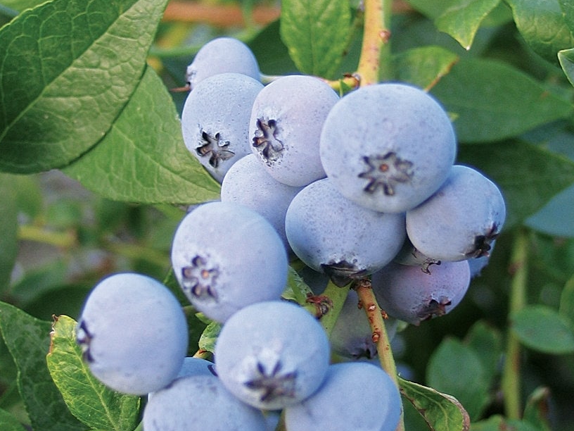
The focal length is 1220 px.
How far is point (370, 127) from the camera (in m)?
0.14
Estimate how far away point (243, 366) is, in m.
0.14
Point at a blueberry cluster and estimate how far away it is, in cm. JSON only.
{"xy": [250, 243], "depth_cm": 14.0}
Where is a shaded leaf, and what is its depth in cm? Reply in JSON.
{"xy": [65, 76], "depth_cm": 18.4}
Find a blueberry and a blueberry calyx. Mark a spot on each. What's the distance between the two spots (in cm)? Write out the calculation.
Blueberry: at (388, 146), depth ≈ 14.2 cm
Blueberry calyx: at (385, 172), depth ≈ 14.2 cm
Gap across the image ≈ 0.3 cm
Depth gap = 14.2 − 14.2 = 0.0 cm
Total distance = √(gap across the image² + depth gap²) = √(0.3² + 0.0²) = 0.3 cm
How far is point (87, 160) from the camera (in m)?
0.19
